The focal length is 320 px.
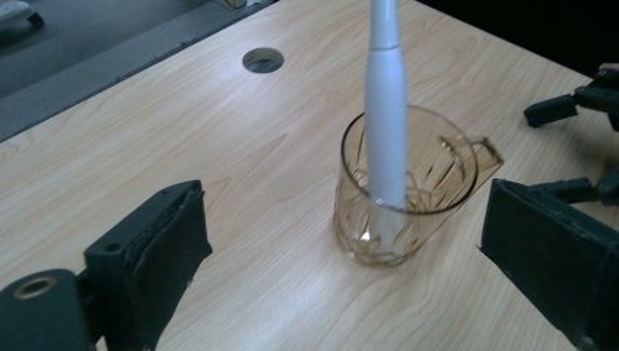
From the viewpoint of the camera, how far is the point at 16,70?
4.053ft

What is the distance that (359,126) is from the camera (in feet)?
0.650

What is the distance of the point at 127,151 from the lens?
299 mm

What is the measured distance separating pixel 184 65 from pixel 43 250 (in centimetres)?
23.3

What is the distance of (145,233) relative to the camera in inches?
2.53

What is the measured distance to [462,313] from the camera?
0.744 feet

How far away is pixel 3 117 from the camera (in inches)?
43.37

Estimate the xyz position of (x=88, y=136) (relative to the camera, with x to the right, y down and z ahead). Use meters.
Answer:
(-0.217, -0.038, 0.307)

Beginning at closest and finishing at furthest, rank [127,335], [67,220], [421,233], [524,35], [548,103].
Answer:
[127,335] < [421,233] < [67,220] < [548,103] < [524,35]

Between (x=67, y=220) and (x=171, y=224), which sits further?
(x=67, y=220)

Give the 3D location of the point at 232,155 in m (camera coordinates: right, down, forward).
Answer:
(-0.073, -0.019, 0.299)

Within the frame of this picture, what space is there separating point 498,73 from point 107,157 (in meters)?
0.433

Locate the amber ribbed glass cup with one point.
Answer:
(425, 225)

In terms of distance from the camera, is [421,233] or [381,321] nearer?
[421,233]

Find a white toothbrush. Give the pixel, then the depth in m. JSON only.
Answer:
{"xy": [383, 110], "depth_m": 0.172}

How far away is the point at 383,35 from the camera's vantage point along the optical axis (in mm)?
158

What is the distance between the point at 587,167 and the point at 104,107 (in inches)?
19.10

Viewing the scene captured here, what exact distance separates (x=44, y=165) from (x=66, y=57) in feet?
4.408

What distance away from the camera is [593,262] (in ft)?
0.198
